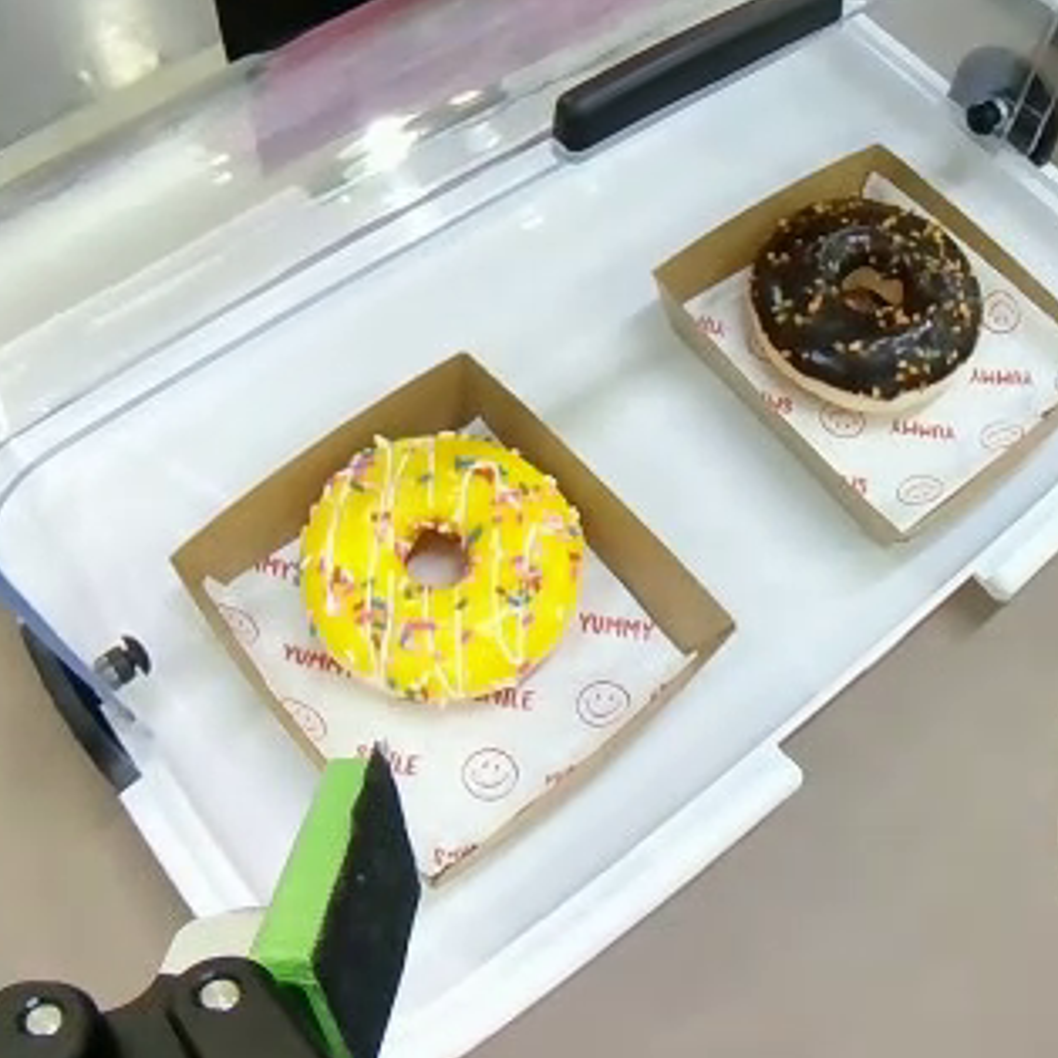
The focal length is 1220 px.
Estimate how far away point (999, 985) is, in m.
0.373
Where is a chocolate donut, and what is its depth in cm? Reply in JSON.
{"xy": [864, 298], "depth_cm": 47.7}
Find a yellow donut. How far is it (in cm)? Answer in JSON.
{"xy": [402, 635], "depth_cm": 37.7}
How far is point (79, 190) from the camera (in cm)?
28.3
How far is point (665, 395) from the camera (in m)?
0.470
